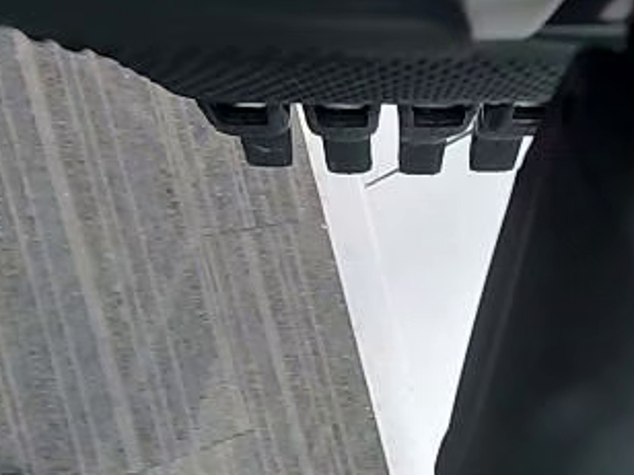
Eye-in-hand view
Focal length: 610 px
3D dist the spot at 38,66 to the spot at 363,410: 48.9 centimetres
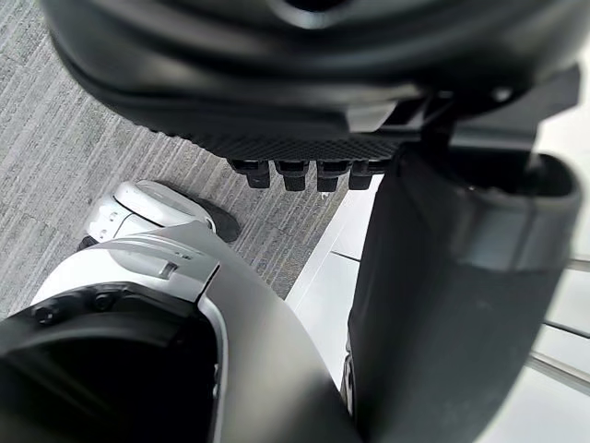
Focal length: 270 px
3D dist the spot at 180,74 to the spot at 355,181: 9.0 centimetres
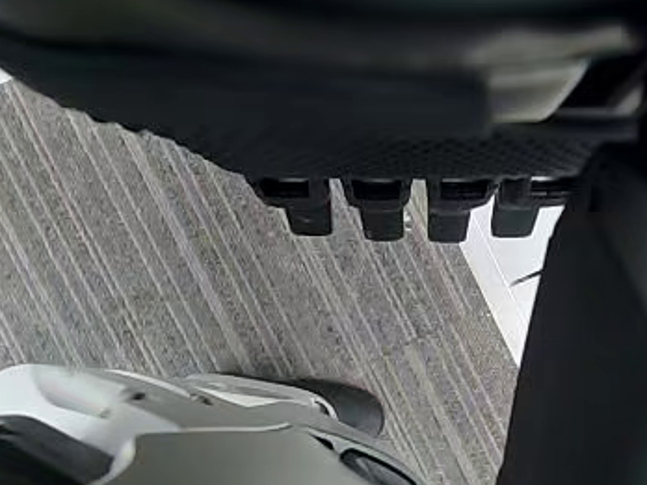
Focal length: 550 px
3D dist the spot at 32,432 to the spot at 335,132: 12.9 centimetres
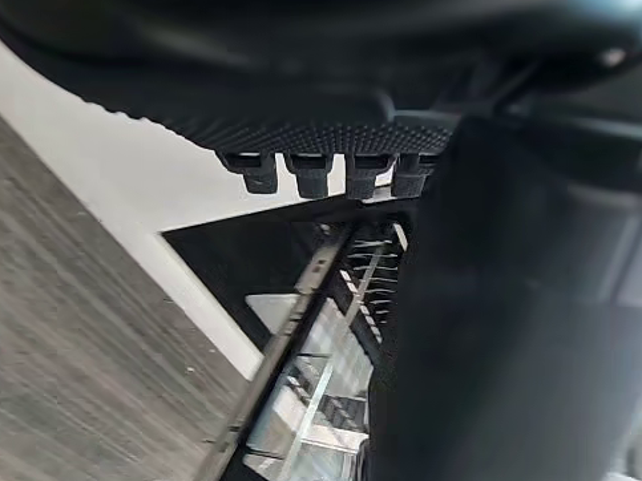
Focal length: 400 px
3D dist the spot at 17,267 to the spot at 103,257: 12.3 centimetres
